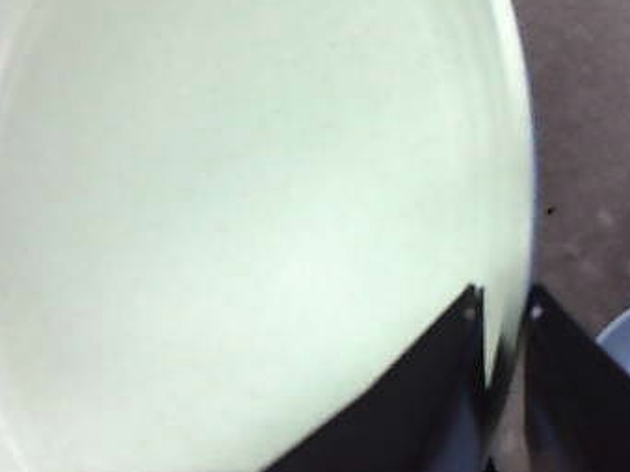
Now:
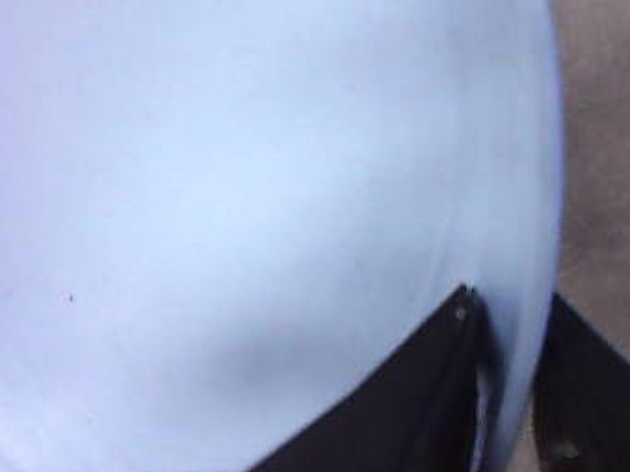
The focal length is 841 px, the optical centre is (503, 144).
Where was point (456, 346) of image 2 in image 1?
on the gripper
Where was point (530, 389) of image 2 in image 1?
on the gripper
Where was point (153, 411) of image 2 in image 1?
out of view
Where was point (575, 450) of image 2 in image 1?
on the gripper
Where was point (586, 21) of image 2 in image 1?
out of view
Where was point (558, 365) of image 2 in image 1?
on the gripper
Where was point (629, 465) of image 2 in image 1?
on the gripper
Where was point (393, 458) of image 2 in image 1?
on the gripper
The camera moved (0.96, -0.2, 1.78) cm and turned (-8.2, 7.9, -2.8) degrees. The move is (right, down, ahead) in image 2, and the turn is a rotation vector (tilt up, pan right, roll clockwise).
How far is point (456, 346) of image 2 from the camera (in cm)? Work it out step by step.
In image 1: it moves with the camera, so can't triangulate
Depth by eye ~ 10.9 cm
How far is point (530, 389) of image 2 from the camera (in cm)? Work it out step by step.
In image 1: it moves with the camera, so can't triangulate
Depth by eye ~ 10.9 cm
